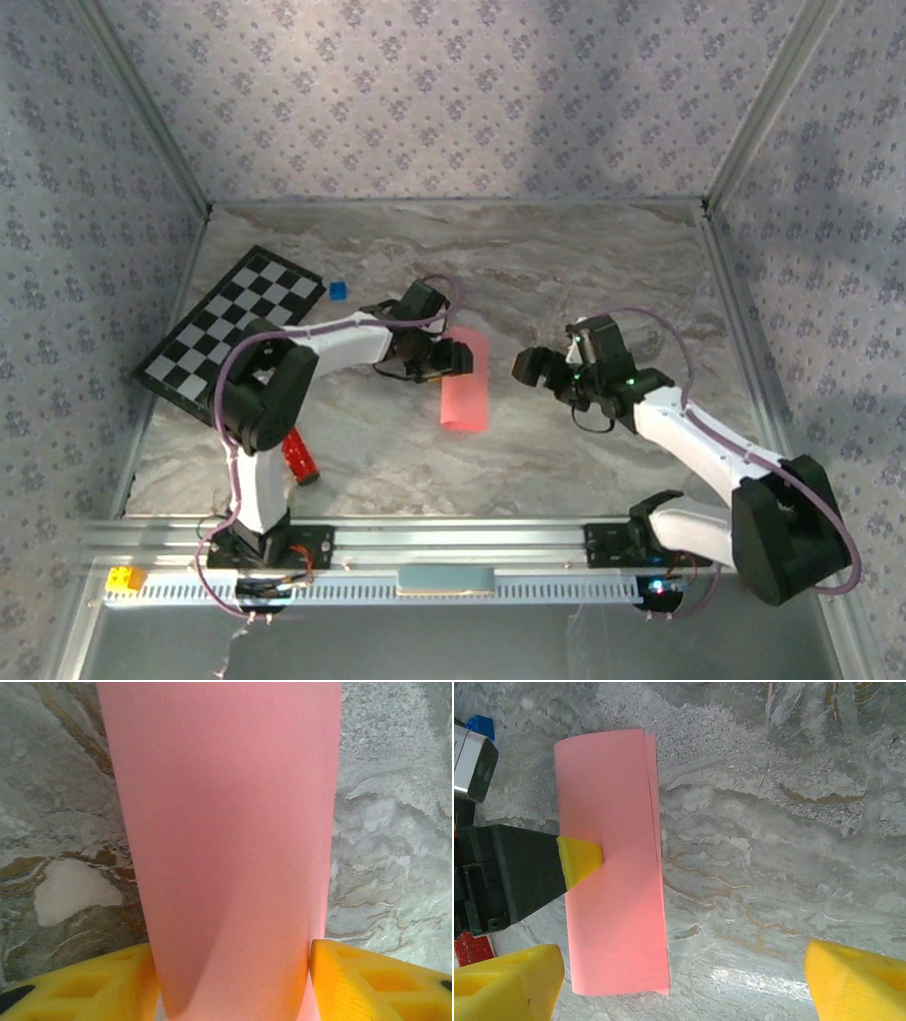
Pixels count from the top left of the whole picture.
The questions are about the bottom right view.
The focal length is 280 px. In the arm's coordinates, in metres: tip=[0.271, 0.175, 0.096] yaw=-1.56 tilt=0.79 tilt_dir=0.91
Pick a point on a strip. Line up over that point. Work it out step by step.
Strip: pixel (620, 922)
Going straight down, the gripper lands at: (771, 914)
Gap right in the image ≈ -0.109 m
Gap up in the image ≈ -0.015 m
Image right, in the arm's axes = (cos(yaw), sin(yaw)) = (cos(-1.56), sin(-1.56)) = (0.011, -1.000)
Image up, in the arm's axes = (-sin(yaw), cos(yaw)) = (1.000, 0.011)
Move = gap right * image right + gap up * image up = -0.109 * (0.011, -1.000) + (-0.015) * (1.000, 0.011) = (-0.016, 0.109) m
New position = tip + move = (0.271, 0.175) + (-0.016, 0.109) = (0.255, 0.284) m
Distance to move = sqrt((-0.016)^2 + 0.109^2) = 0.110 m
Lined up before moving (within 0.02 m)? 0.110 >= 0.02, so no
